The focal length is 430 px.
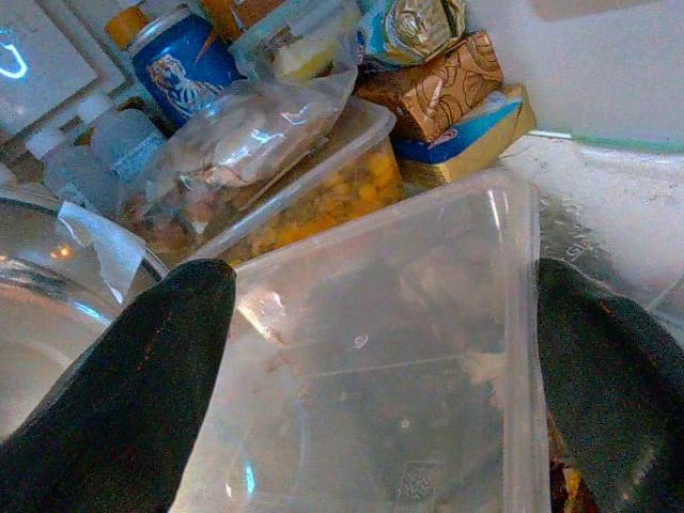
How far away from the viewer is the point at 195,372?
0.256 feet

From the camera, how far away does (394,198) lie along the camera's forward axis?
0.242 metres

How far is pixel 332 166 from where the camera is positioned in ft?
0.715

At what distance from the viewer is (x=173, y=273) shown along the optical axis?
0.087m

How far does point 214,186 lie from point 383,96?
110mm

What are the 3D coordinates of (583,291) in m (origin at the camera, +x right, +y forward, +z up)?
(0.044, 0.078, -0.007)

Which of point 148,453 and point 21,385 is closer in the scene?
point 148,453

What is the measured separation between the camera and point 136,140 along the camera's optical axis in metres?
0.303

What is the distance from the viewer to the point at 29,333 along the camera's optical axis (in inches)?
7.25

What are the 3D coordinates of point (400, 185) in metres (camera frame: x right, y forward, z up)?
(0.035, 0.244, 0.037)

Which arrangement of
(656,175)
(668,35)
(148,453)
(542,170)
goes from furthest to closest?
(542,170), (656,175), (668,35), (148,453)

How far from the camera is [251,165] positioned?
8.31 inches

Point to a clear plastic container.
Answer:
[406,362]

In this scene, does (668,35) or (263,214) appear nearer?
(668,35)

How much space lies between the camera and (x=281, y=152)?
21.3cm

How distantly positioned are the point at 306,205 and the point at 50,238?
0.372 feet

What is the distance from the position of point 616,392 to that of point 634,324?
0.036 feet

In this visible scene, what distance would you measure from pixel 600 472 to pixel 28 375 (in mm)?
216
